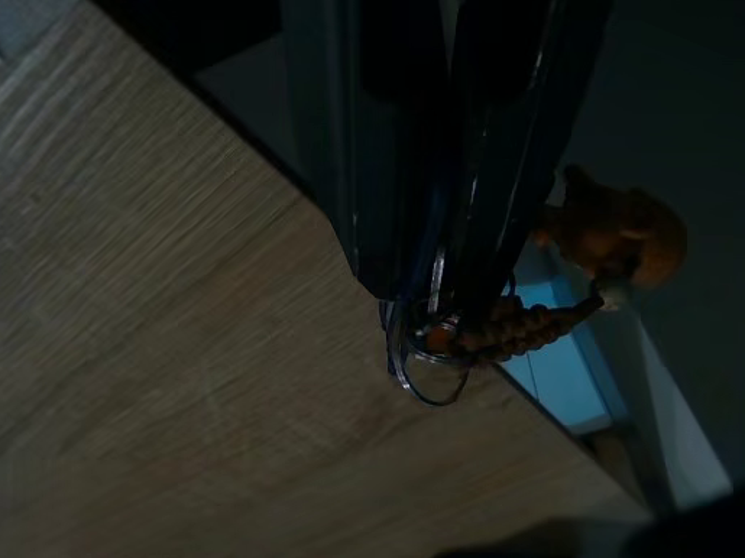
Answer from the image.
Operator: To grasp the charm, what opening width is needed?
Robot: 1.6 cm
Operator: How long is the charm in actual size?
Robot: 2.2 cm
